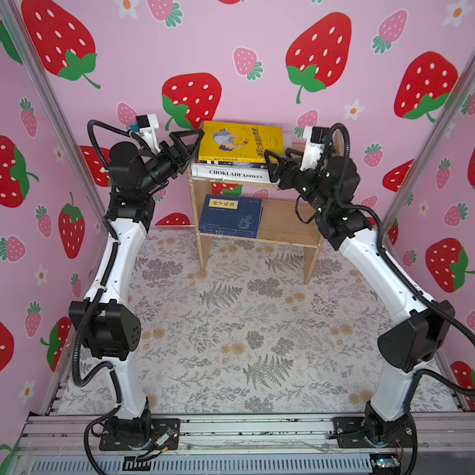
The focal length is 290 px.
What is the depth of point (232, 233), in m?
0.895
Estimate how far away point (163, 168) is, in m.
0.646
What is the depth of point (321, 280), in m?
1.076
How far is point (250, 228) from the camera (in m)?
0.889
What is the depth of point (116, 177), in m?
0.570
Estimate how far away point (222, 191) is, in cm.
115.6
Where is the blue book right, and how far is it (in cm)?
(236, 216), 91.4 cm
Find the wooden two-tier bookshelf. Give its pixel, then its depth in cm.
(285, 225), 95.0 cm
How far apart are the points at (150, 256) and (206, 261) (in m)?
0.231
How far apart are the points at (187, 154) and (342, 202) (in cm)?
34.0
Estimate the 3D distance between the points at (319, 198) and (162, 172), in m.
0.349
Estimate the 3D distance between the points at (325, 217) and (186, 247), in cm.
70.3
